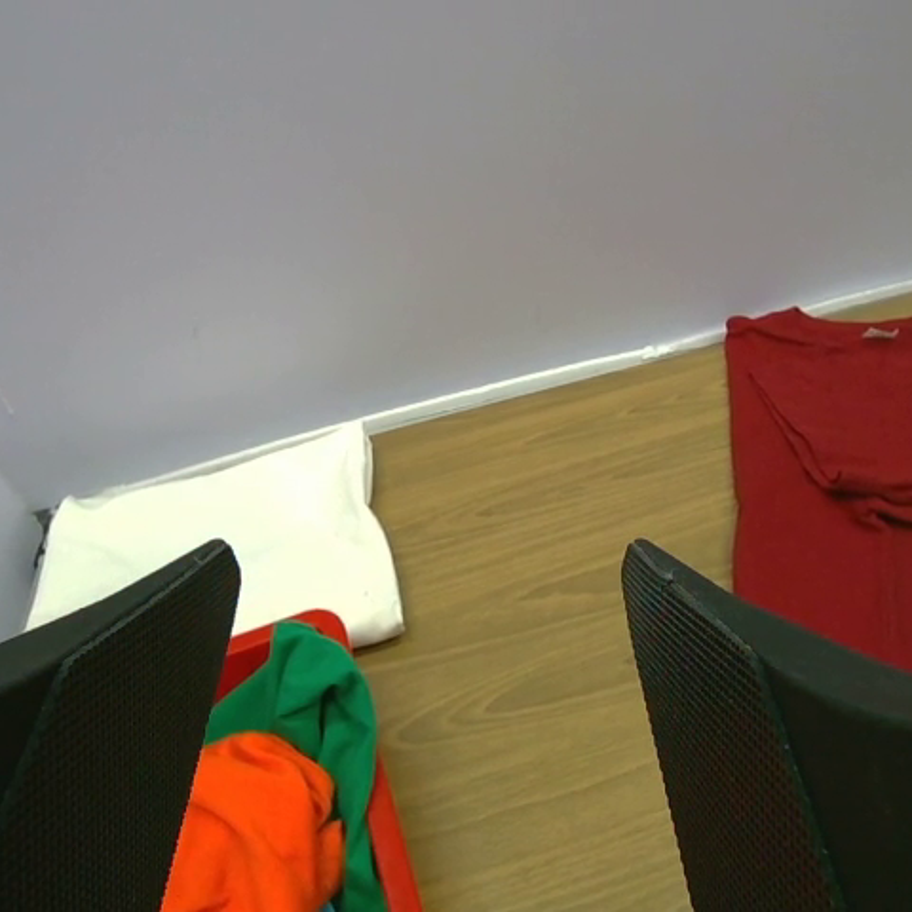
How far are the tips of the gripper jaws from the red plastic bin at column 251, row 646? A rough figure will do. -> Approximately 311 millimeters
